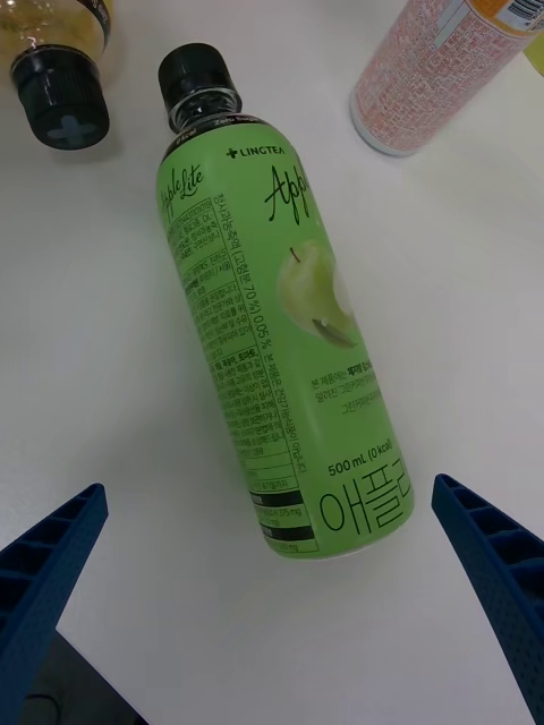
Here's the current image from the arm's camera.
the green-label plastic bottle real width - 5.9 cm.
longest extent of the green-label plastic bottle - 20.4 cm.
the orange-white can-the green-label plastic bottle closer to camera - The green-label plastic bottle.
